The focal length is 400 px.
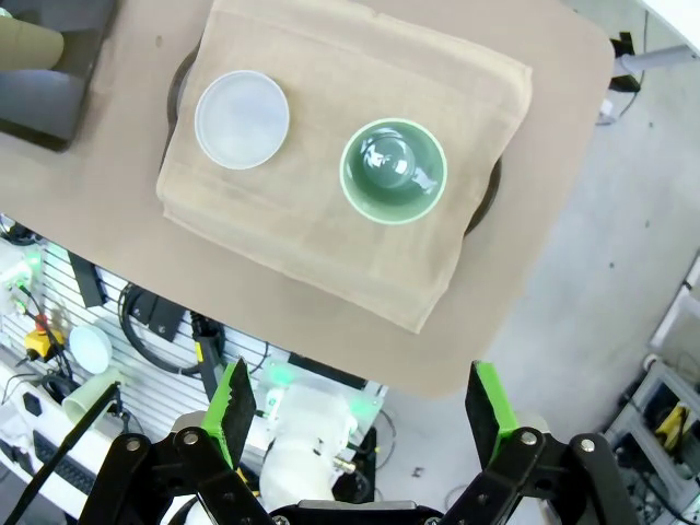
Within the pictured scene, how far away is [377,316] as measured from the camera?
21.17 inches

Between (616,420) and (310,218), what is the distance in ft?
5.93

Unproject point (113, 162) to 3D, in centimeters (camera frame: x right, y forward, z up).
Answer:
(-35.4, 49.4, 16.0)

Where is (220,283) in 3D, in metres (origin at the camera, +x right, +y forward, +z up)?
(-0.189, 0.539, -0.018)

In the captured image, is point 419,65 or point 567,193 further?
point 567,193

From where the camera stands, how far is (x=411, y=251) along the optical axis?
48.6 cm

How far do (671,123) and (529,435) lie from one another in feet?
5.82

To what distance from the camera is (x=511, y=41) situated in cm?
41.2

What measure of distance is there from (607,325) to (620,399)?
0.46 metres

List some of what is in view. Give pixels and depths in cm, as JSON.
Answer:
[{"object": "mat", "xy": [328, 252], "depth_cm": 49.5}]

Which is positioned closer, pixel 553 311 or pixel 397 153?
pixel 397 153

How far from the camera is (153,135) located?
1.571 ft

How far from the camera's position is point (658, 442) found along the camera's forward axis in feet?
4.34

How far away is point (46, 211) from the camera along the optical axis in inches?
20.68

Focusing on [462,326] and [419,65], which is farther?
[462,326]

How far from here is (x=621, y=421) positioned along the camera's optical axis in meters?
1.45

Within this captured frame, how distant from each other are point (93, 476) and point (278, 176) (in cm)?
100.4

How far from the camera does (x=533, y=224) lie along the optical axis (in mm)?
482
